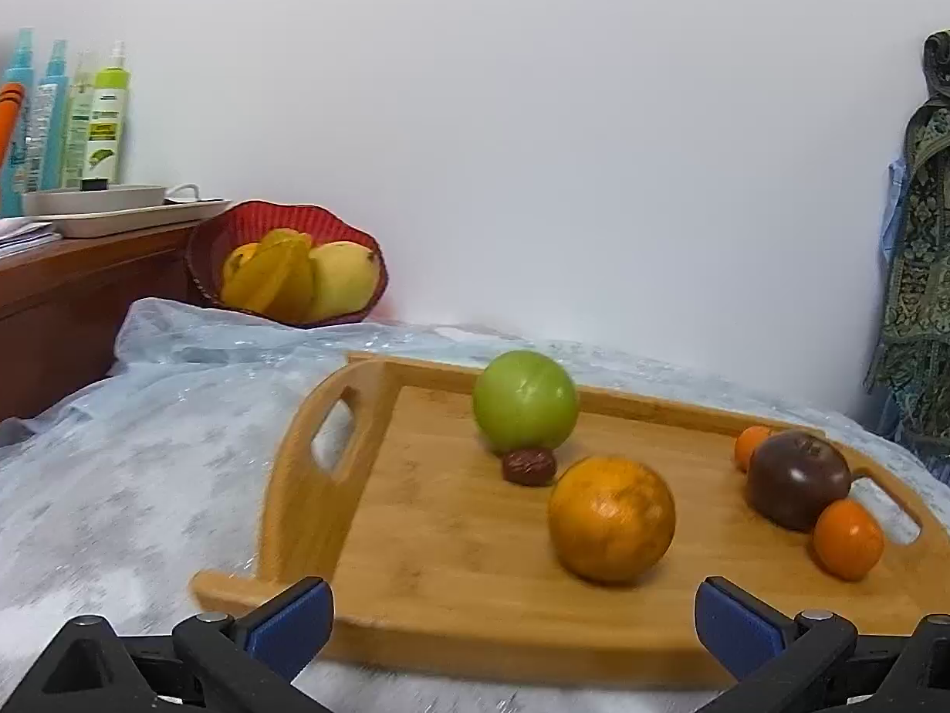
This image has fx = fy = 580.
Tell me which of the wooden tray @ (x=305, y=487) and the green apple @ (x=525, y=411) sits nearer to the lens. The wooden tray
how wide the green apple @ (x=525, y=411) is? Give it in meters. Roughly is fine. 0.06 m
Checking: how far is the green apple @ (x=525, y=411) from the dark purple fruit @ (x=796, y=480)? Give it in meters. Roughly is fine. 0.16 m
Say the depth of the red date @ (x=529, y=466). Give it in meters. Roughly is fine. 0.30 m
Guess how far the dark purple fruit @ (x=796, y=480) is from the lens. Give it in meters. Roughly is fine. 0.30 m
